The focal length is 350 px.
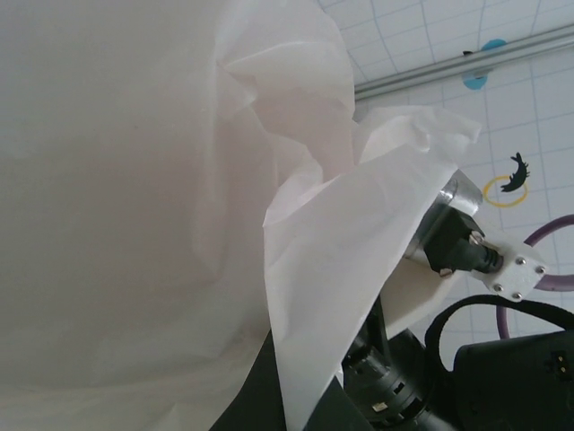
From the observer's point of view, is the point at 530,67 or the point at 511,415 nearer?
the point at 511,415

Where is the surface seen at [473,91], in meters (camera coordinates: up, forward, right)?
(0.278, 0.771, 0.416)

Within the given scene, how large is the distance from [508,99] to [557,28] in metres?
0.143

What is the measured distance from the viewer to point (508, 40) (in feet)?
2.342

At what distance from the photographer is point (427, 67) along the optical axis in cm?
79.0

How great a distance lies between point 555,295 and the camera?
686 millimetres

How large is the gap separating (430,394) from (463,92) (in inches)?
30.57

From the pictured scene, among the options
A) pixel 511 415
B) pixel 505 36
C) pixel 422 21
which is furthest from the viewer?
pixel 505 36

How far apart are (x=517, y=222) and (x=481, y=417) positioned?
67.6cm

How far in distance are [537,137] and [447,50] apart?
0.259 metres

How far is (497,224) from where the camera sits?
738 mm

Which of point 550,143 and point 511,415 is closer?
point 511,415

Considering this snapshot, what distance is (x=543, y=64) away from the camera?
2.342 ft

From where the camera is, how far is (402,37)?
2.242 feet

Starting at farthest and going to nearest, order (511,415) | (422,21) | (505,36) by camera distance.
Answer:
(505,36)
(422,21)
(511,415)

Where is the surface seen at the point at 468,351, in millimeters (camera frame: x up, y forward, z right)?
(-68, 178, 93)

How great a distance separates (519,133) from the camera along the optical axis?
2.386 feet

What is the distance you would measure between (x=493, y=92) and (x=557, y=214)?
284 millimetres

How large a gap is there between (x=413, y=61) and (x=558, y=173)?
1.230 ft

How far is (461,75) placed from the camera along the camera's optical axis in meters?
0.782

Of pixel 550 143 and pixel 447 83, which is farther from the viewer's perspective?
pixel 447 83

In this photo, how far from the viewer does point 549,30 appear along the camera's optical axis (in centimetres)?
68.7

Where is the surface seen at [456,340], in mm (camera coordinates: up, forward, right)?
(-266, 751, 366)
